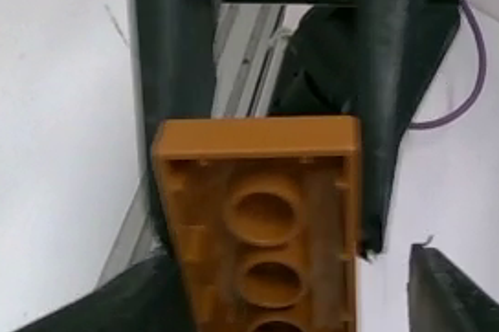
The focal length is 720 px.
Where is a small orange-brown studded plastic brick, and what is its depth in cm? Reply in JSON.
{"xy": [261, 193], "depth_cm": 12.8}
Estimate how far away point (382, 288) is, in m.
0.587
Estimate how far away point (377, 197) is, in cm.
12.9
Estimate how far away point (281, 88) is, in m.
0.629
